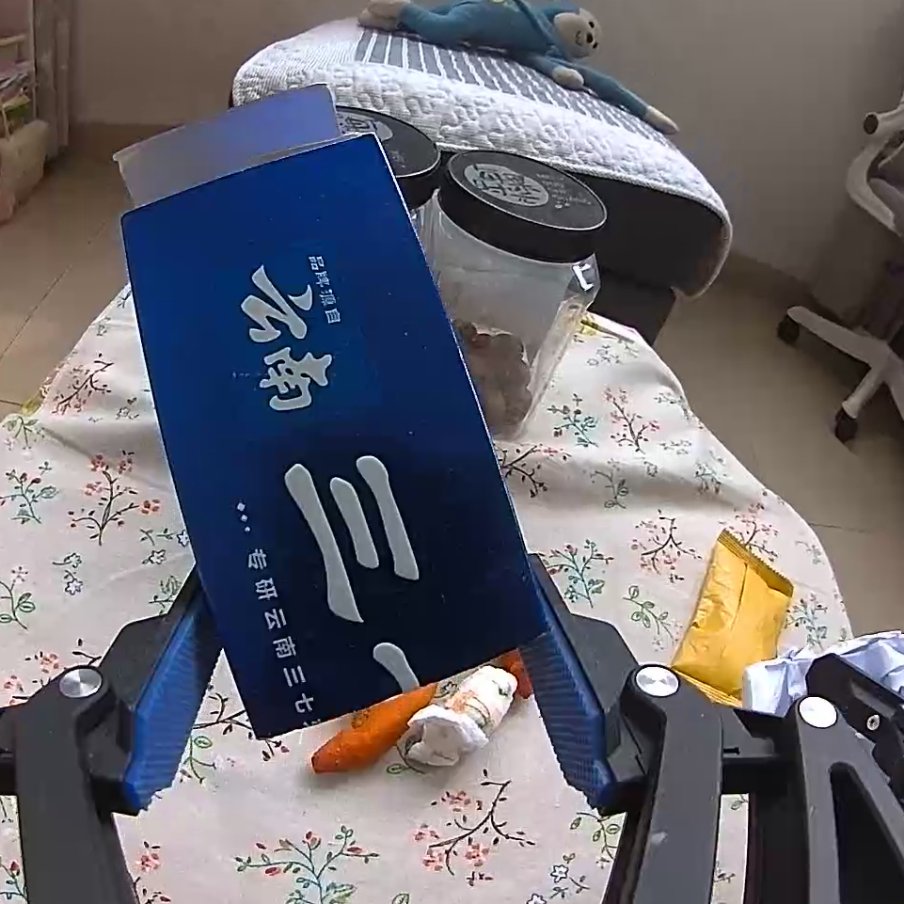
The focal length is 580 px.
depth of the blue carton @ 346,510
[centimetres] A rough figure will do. ~9cm.
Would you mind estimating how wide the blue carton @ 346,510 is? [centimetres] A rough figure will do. ~5cm.
